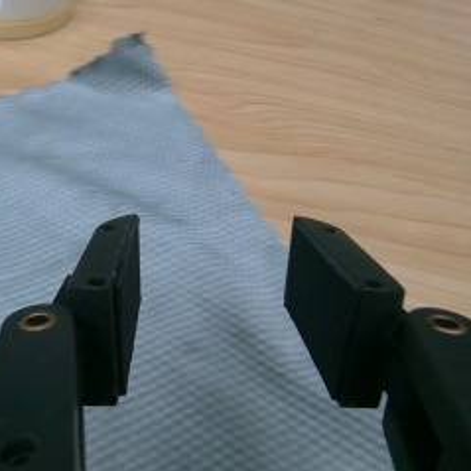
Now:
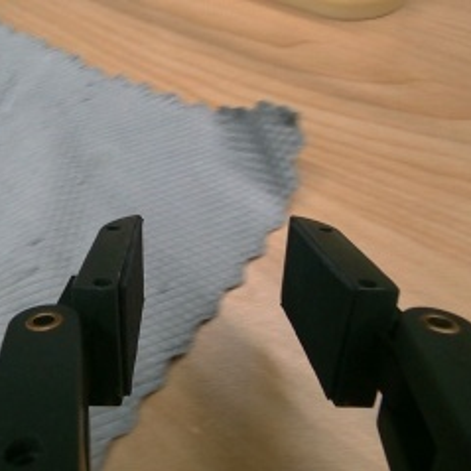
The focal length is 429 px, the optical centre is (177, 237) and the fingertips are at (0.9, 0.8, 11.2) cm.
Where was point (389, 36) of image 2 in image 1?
[45, 51]
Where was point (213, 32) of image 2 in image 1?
out of view
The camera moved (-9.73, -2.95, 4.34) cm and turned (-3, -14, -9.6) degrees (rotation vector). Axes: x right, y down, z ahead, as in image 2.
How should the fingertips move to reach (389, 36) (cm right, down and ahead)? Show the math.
In image 1: (45, 51)
Lens distortion: small
With the camera's turn undone = (45, 51) rotated by (3, 14, 9.6) degrees = (185, 20)
Shift in x = 185 − 389 = -204 px
Pixels from centre = 185 − 177 = 8 px
Depth = (focal length × move right − pixels from centre × move ahead) / shift = (429 × (-9.73) − 8 × 4.34) / (-204) = (-4174.17 − 34.72) / (-204) = -4208.89 / (-204) = 20.6 cm
Right of the camera ≈ 10.3 cm
Down from the camera ≈ -9.8 cm
Offset = (right, down, depth) − fingertips = (10.3, -9.8, 20.6) − (0.9, 0.8, 11.2) = (9.4, -10.6, 9.4) cm
Would closing now pinch that exact spot? no
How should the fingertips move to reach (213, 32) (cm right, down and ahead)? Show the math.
In image 1: out of view, so can't triangulate
Depth by eye ≈ 21.4 cm
Right of the camera = (x − centre x) × depth / focal length = (213 − 177) × 21.4 / 429 = 1.8 cm
Down from the camera = (y − centre y) × depth / focal length = (32 − 237) × 21.4 / 429 = -10.2 cm
Offset = (right, down, depth) − fingertips = (1.8, -10.2, 21.4) − (0.9, 0.8, 11.2) = (0.9, -11.0, 10.2) cm
Would closing now pinch that exact spot? no
